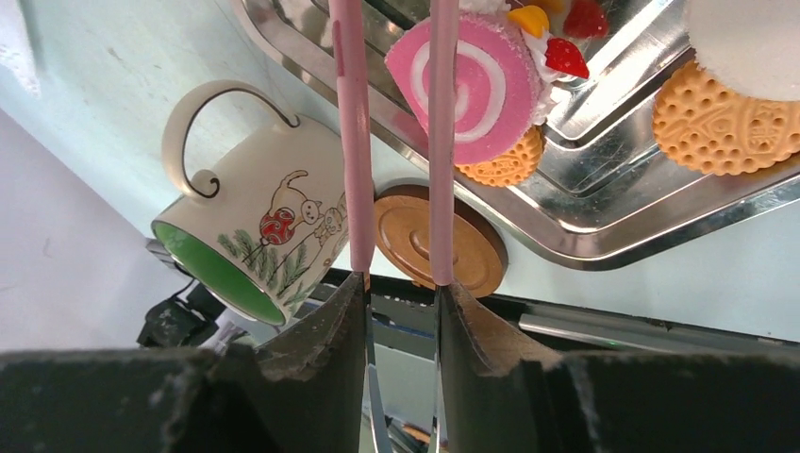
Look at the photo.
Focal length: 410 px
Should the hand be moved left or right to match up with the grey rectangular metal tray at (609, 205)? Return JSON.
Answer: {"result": "right"}
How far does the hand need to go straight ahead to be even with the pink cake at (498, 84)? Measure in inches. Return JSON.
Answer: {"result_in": 1.9}
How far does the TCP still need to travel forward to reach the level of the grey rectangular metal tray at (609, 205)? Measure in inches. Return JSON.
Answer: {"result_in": 2.3}
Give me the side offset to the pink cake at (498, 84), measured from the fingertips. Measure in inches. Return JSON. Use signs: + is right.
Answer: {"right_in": 1.4}
